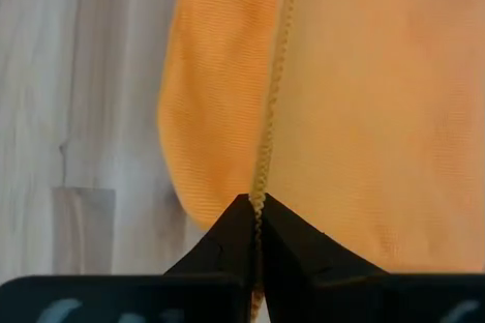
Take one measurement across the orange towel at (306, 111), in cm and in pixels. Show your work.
Physical size: about 19.6 cm
Edge pixels: (160, 107), (484, 117)
Apparent size = sqrt((484 - 160)^2 + (117 - 107)^2) = 324 px
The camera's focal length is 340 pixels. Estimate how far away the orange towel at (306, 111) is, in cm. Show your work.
Depth = focal length * physical size / apparent size = 340 * 19.6 / 324 = 20.6 cm
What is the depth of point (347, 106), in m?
0.198
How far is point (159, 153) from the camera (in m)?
0.205
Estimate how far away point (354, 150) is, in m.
0.195
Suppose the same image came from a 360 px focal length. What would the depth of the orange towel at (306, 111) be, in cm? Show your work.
Depth = focal length * physical size / apparent size = 360 * 19.6 / 324 = 21.8 cm
